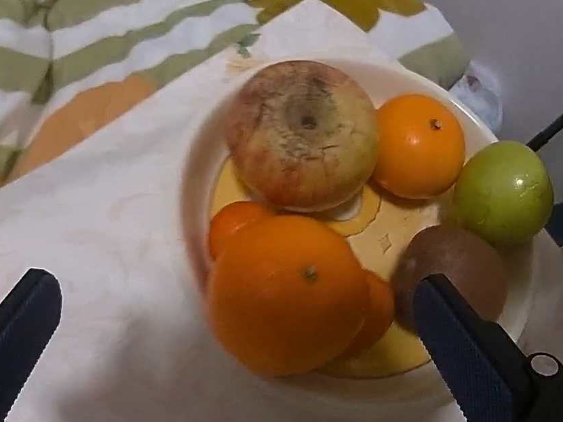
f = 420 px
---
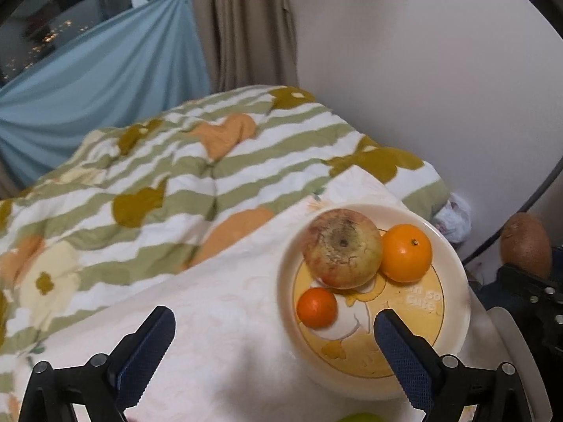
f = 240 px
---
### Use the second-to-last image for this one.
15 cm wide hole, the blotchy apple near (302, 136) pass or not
yes

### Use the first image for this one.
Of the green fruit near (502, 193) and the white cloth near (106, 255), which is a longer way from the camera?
the white cloth

